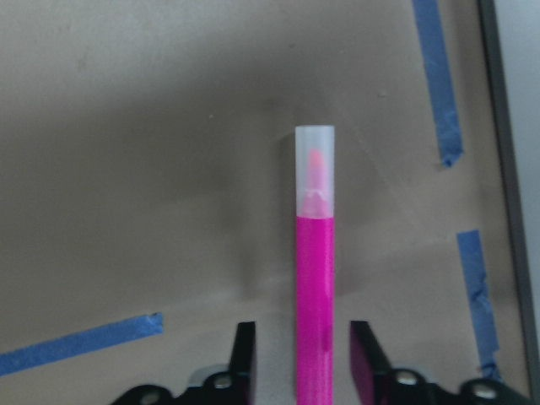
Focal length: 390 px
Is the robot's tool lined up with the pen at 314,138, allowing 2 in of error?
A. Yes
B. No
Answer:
B
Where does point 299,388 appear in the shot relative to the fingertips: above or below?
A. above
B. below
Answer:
B
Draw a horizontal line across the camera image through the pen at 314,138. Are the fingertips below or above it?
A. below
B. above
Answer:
A
